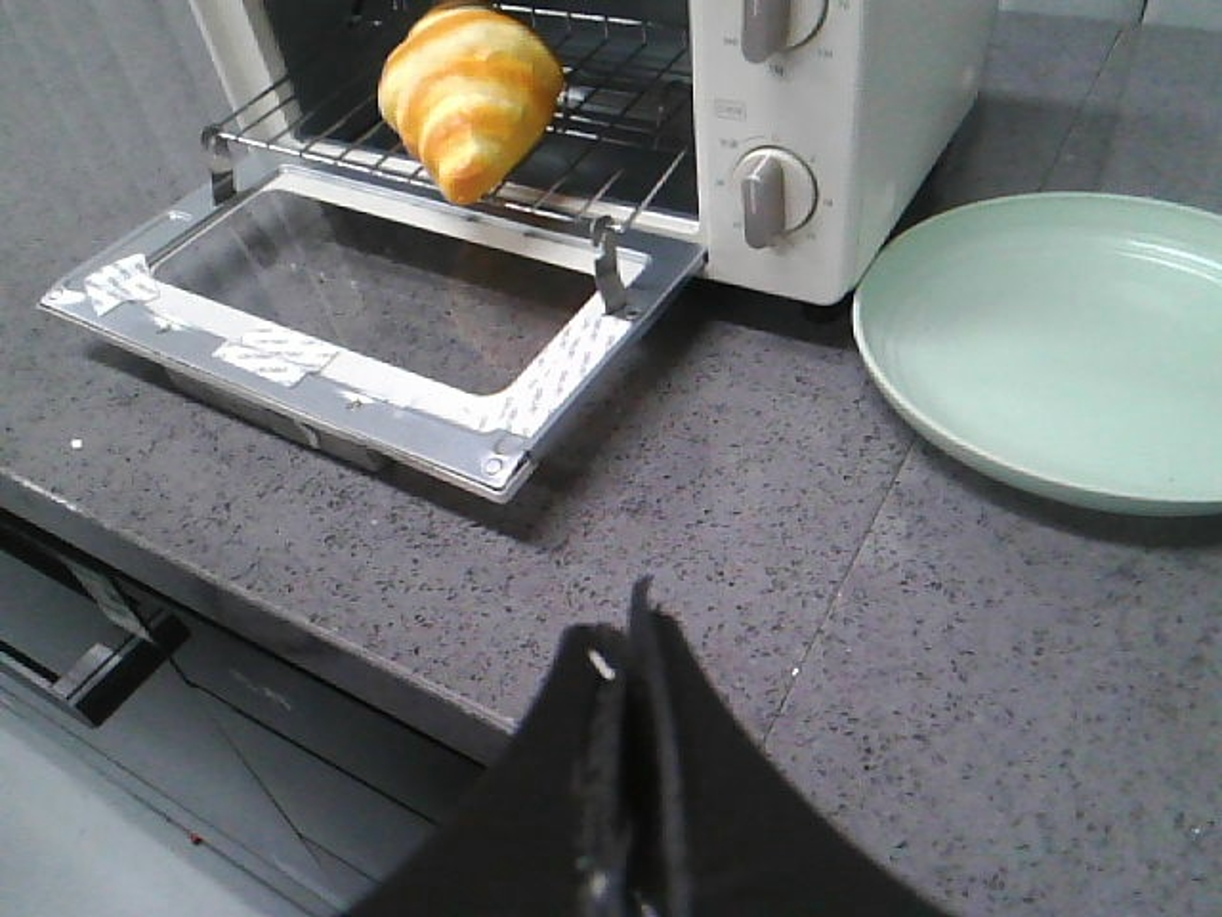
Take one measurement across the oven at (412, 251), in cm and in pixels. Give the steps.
Actual size ≈ 37.8 cm
Opposite edges: (105, 251), (877, 251)
Apparent size = 877 - 105 = 772 px
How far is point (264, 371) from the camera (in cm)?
39.7
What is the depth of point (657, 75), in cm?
57.2
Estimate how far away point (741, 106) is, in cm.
36.0
